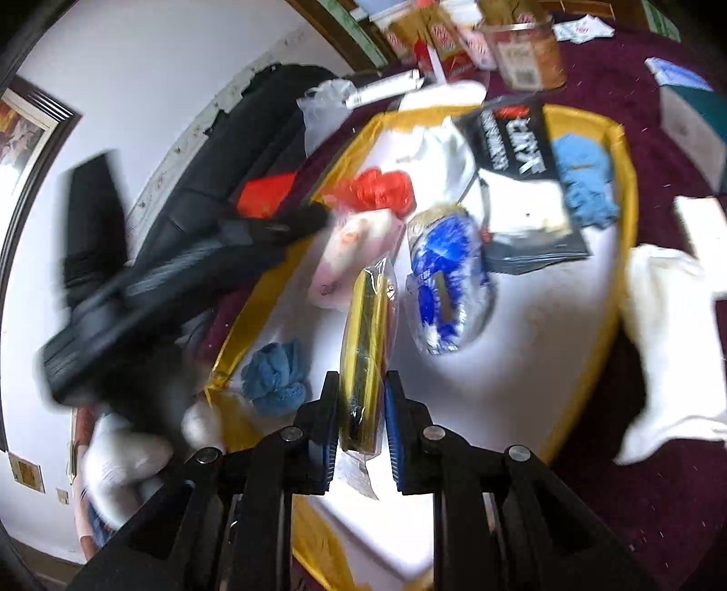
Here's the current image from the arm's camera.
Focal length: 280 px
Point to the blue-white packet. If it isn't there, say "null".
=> (448, 282)
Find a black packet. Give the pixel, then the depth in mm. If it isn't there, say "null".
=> (518, 141), 118 mm
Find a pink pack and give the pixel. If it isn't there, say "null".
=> (350, 254)
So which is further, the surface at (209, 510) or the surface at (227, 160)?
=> the surface at (227, 160)
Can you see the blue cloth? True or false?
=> true
